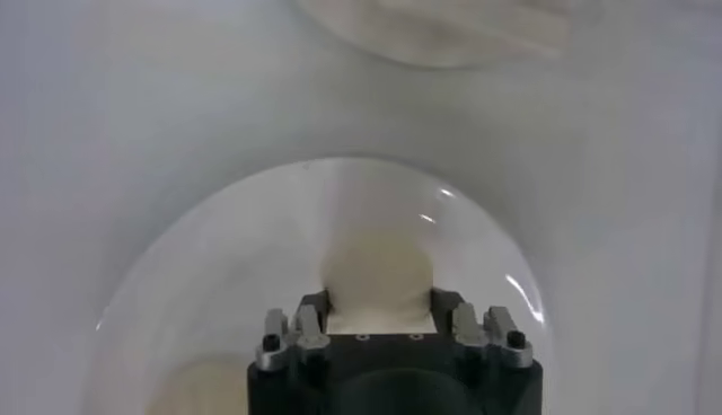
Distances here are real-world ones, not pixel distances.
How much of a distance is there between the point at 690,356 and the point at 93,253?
1.574 feet

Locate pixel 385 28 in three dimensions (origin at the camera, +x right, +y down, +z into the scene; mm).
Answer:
(14, -128, 260)

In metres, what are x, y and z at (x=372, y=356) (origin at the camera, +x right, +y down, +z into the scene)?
(0.003, 0.058, 0.149)

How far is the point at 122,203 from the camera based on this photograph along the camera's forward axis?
0.234m

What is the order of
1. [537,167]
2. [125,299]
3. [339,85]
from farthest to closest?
[537,167], [339,85], [125,299]

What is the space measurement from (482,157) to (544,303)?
126 mm

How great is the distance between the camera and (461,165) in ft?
0.923

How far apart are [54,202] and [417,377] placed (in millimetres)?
238

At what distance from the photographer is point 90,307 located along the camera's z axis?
0.757 ft

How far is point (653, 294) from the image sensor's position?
1.048ft

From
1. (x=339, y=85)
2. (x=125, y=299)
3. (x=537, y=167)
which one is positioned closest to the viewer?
(x=125, y=299)

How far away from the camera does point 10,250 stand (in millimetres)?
222

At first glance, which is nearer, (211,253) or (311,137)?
(211,253)

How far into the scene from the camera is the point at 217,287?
0.238 m

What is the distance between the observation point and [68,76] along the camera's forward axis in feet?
0.752

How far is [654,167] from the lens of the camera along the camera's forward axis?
1.045ft

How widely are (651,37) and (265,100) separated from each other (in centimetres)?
32.8

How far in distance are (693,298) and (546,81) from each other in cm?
23.4

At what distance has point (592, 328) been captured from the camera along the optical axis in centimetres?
30.7

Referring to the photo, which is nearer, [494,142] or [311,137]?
[311,137]

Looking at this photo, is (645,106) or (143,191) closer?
(143,191)

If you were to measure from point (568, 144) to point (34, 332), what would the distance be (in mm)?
393

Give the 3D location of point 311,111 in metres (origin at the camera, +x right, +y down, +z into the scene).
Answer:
(-0.037, -0.070, 0.259)
